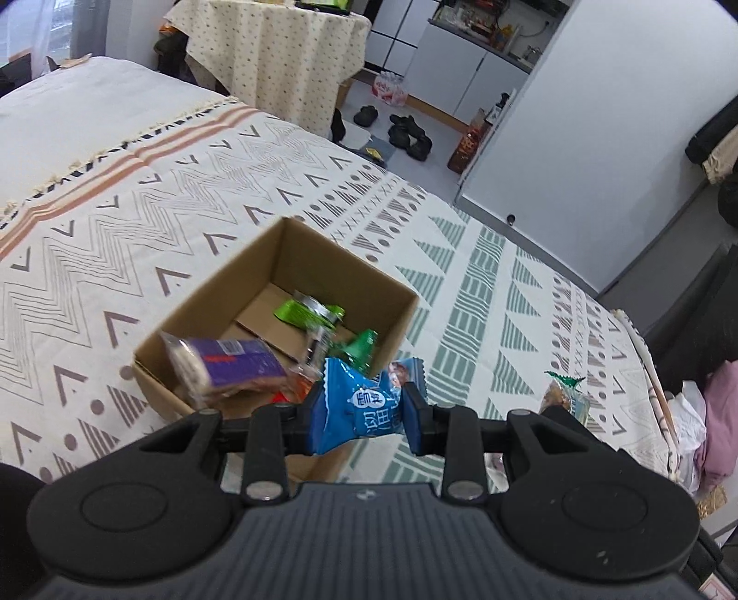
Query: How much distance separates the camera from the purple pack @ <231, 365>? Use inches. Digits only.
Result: 9.1
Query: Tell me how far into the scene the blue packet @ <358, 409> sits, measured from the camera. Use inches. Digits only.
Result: 5.2
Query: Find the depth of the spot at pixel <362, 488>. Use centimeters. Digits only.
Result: 6.1
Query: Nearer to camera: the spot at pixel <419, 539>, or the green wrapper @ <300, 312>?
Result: spot at pixel <419, 539>
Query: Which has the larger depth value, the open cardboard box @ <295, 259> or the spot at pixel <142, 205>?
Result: spot at pixel <142, 205>
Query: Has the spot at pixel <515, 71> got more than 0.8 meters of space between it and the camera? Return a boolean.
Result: true
